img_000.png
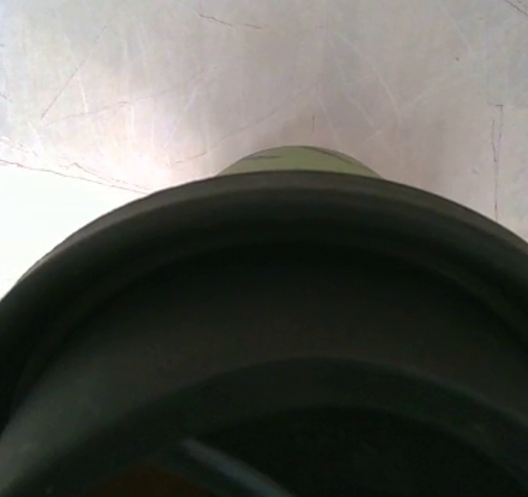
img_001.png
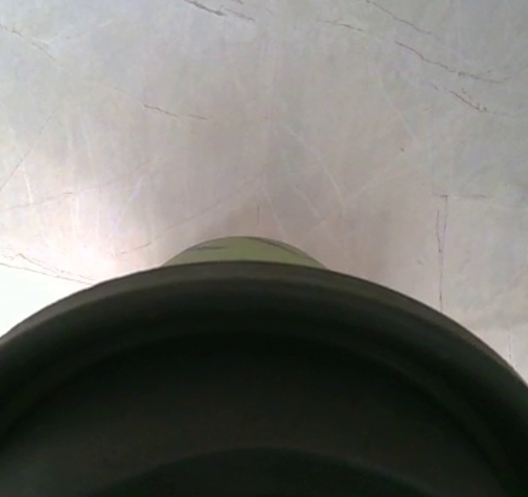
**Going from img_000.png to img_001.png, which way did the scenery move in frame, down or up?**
down

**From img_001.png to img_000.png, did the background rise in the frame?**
yes

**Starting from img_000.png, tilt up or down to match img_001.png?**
up

